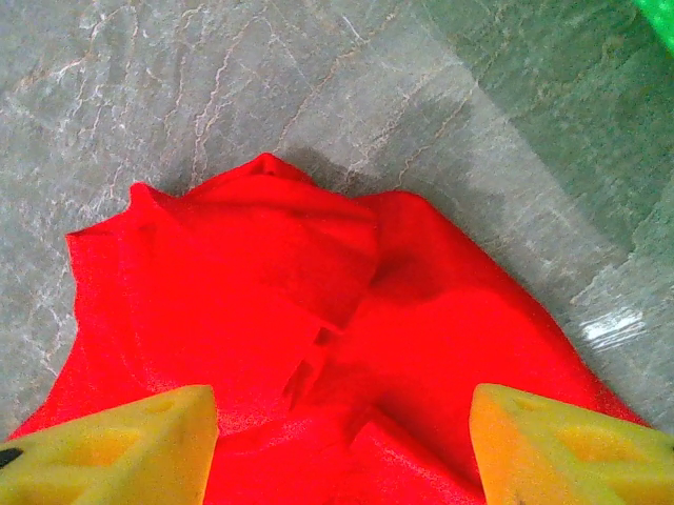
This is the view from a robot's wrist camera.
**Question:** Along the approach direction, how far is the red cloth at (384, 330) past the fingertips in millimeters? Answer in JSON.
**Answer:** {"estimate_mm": 62}

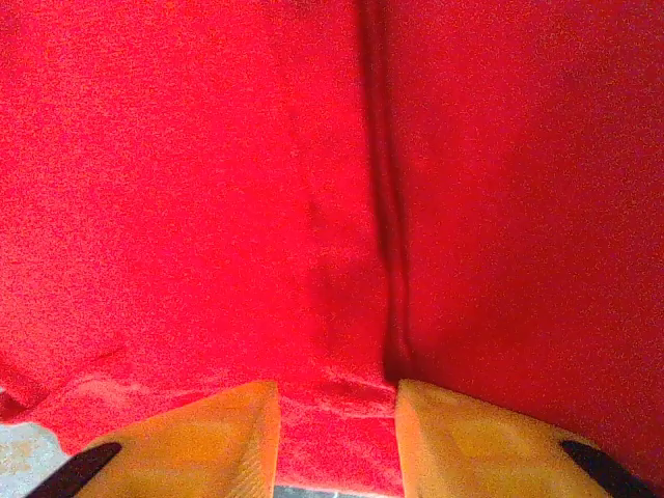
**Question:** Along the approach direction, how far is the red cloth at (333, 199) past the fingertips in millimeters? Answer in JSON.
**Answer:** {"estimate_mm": 18}

